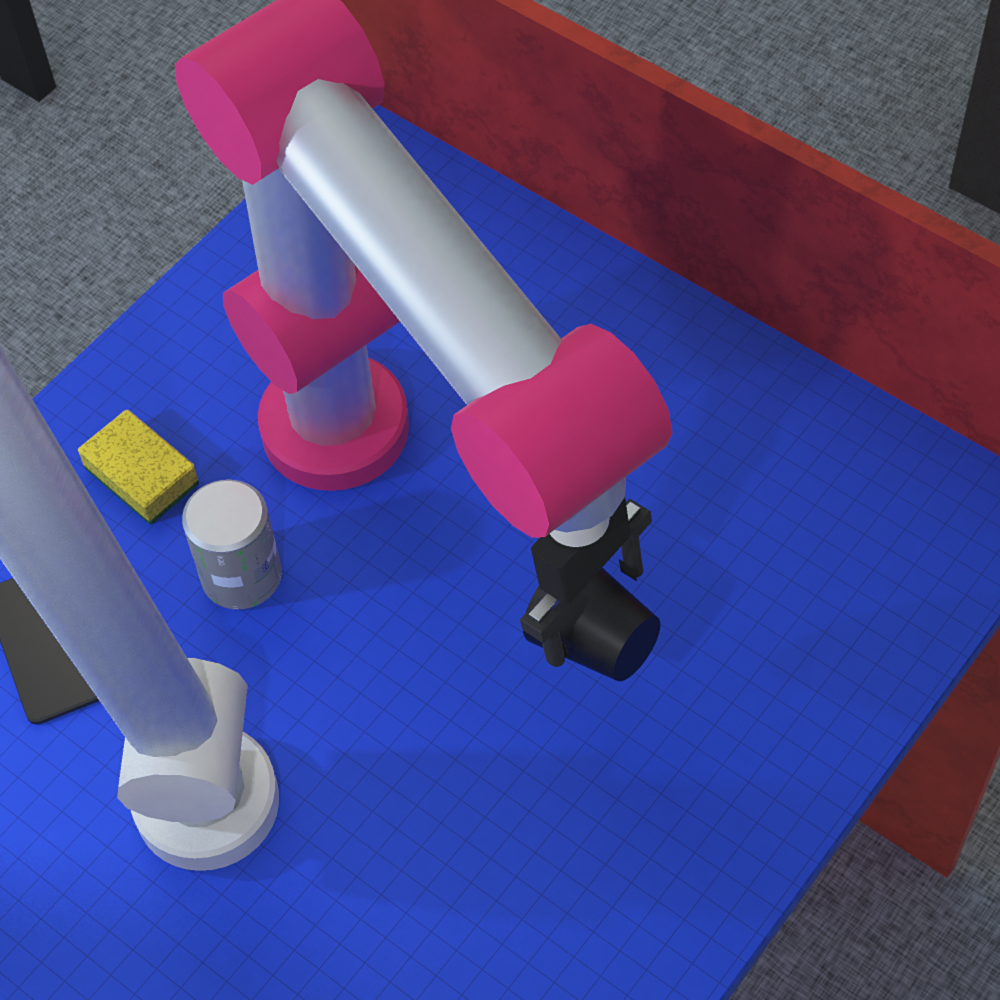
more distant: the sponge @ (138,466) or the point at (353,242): sponge @ (138,466)
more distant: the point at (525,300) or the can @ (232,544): can @ (232,544)
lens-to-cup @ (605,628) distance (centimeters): 165
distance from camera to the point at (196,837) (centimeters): 170
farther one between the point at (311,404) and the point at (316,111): point at (311,404)
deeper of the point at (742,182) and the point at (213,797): point at (742,182)
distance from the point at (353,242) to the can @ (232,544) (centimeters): 38
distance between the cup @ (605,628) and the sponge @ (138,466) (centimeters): 51
